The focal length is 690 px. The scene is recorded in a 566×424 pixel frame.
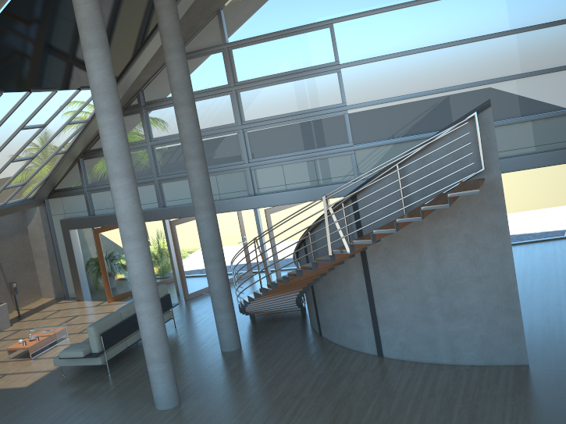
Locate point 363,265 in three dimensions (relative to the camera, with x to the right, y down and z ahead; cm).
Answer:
(122, 82, 1066)

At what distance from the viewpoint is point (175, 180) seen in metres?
16.7

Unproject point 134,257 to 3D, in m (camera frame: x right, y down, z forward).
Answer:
(-2.13, 0.65, 9.88)

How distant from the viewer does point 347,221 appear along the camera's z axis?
418 inches

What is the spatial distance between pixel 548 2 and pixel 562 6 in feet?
0.91

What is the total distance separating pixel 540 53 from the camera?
14.1 meters

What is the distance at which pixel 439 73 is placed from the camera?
569 inches

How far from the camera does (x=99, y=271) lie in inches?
762

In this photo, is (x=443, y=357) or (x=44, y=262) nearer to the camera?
(x=443, y=357)

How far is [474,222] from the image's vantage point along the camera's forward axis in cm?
951

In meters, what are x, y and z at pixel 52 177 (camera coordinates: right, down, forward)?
(-5.96, -0.89, 17.67)

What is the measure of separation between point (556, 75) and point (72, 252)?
12.6m

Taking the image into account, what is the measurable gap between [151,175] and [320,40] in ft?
17.5

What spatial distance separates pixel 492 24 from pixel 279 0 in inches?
176

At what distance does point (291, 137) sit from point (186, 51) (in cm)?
322

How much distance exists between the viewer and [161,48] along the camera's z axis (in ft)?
49.8

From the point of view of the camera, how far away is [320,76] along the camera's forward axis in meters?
15.0

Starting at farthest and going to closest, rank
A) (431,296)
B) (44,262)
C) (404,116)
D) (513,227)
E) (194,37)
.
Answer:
1. (44,262)
2. (513,227)
3. (194,37)
4. (404,116)
5. (431,296)

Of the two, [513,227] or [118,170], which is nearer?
[118,170]

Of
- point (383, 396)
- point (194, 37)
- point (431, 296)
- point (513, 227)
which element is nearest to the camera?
point (383, 396)

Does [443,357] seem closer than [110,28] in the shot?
Yes

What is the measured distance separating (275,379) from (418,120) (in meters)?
6.75

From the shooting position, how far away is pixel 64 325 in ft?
49.2
